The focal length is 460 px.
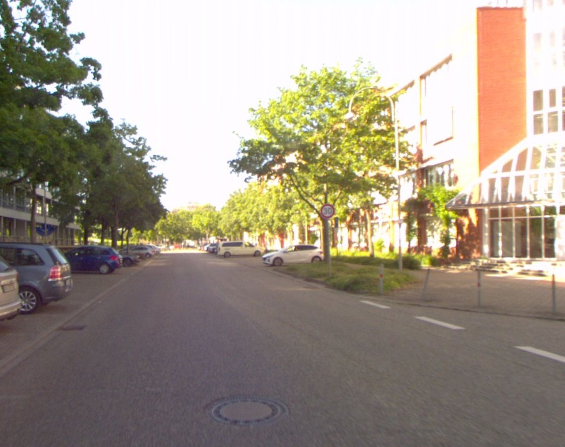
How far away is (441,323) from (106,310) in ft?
26.1

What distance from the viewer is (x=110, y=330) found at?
28.5 feet

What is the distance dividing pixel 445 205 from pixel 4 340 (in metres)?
28.4

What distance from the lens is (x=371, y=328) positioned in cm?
964

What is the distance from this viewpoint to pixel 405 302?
46.8 feet

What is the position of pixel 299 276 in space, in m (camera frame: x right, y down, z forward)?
(0.55, 2.51, 22.33)

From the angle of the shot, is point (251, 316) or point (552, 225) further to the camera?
point (552, 225)

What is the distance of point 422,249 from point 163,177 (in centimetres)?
1936

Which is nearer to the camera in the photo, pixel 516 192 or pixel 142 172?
pixel 516 192

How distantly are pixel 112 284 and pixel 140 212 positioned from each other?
78.2 ft

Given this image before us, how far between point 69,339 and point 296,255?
78.8 ft

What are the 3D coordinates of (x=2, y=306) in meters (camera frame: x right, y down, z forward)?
(-4.75, 1.39, 7.03)

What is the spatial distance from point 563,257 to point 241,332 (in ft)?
76.3

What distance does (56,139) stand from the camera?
1438 centimetres

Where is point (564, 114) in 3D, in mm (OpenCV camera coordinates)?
(15113, -5979, 29846)

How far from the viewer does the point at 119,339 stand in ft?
25.6

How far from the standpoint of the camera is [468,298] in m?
15.3

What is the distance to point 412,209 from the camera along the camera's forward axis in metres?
35.5

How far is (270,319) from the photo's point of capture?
10.3m

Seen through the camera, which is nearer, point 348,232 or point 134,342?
point 134,342

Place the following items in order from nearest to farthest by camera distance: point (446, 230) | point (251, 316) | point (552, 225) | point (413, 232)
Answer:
point (251, 316) < point (552, 225) < point (446, 230) < point (413, 232)

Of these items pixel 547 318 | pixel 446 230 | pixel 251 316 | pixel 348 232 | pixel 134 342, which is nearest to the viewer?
pixel 134 342

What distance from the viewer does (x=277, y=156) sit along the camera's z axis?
22.2 meters
